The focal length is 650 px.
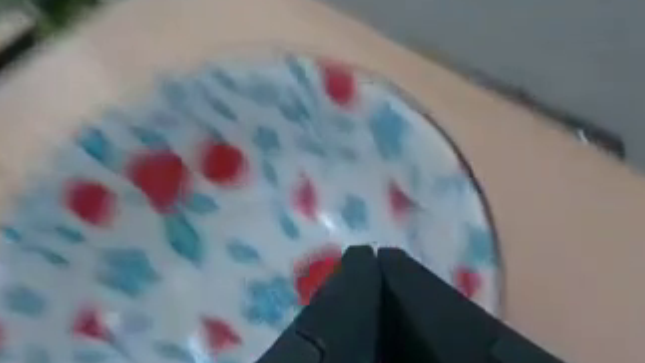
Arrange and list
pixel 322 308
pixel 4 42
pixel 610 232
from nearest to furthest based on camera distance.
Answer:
pixel 322 308 → pixel 610 232 → pixel 4 42

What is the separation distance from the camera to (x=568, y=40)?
1.67 metres

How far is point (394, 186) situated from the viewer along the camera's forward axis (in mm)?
146

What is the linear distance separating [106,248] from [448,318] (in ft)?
0.37

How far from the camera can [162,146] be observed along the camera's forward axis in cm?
16.8

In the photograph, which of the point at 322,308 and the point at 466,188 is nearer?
the point at 322,308

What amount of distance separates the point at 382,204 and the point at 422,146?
0.02 metres

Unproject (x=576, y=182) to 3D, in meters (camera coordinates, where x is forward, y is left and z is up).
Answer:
(0.214, -0.083, 0.000)

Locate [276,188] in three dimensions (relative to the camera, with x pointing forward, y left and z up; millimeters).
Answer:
(165, 12, -2)

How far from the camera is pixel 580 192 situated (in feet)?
0.69

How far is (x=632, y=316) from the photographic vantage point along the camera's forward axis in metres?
0.18

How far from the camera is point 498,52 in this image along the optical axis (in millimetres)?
1713

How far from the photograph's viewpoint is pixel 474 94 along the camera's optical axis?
0.25m

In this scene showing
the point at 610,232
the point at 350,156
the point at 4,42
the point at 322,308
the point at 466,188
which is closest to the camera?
the point at 322,308

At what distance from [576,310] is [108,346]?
129mm

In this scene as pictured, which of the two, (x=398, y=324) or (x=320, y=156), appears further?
(x=320, y=156)

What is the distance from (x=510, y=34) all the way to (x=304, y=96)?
1708mm

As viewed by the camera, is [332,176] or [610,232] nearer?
[332,176]

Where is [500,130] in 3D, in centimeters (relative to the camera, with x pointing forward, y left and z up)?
(23.7, -6.5, 1.9)

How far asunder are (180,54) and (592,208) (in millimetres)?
216

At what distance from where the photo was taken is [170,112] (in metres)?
0.17

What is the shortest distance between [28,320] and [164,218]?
1.58 inches

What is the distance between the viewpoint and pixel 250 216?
0.17 metres
